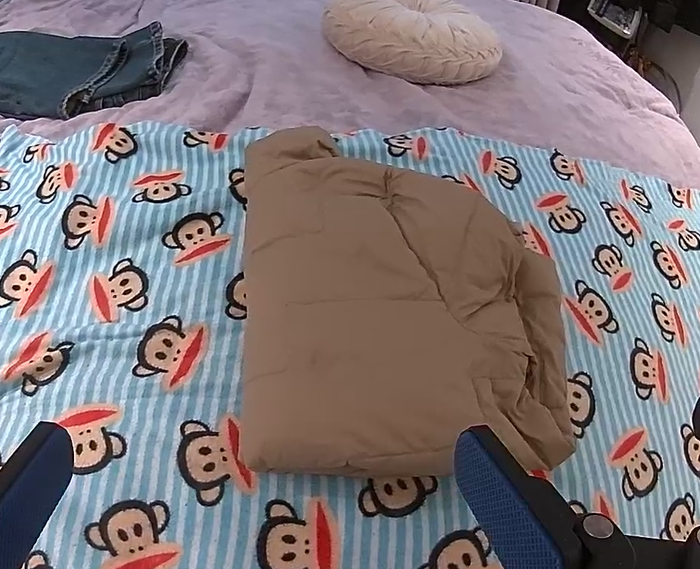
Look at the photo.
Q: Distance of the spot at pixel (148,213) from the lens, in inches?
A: About 19 inches from the camera.
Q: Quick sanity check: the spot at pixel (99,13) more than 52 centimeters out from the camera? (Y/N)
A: Y
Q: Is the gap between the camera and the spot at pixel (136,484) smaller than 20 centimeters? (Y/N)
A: N
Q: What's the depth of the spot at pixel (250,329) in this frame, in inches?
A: About 15 inches.
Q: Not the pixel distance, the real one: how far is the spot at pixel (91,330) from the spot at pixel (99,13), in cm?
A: It's about 95 centimeters.
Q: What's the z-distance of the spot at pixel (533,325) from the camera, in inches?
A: Around 16 inches.
